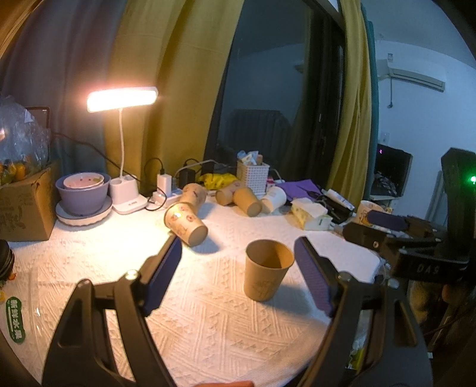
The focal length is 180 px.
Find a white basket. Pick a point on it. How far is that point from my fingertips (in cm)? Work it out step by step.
Where the fingertips would meet: pixel (236, 240), depth ≈ 13.1 cm
White basket: pixel (253, 176), depth ≈ 66.4 cm
Forward = object depth - fingertip depth = 66.4 - 13.1 = 53.3 cm
Right of the fingertips ≈ 6.2 cm
Down from the fingertips ≈ -9.5 cm
Distance = sqrt(forward^2 + right^2 + down^2) = sqrt(53.3^2 + 6.2^2 + (-9.5)^2) = 54.5 cm
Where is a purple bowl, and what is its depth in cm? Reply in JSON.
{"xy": [83, 202], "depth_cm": 31.5}
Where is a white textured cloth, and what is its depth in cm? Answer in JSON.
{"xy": [210, 333], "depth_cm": 18.5}
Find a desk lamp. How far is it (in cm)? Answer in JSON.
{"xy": [128, 200], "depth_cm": 46.1}
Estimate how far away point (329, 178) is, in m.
1.132
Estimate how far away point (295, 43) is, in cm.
90.8
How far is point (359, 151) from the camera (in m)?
1.020
